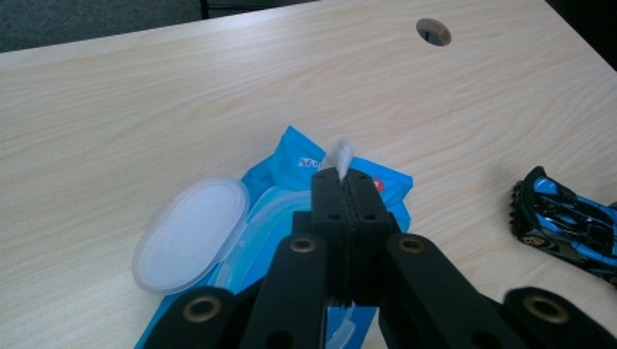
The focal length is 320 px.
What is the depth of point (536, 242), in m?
0.290
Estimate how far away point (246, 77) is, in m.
0.311
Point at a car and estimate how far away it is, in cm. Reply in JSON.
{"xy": [562, 223], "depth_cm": 28.3}
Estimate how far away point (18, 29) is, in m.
1.017
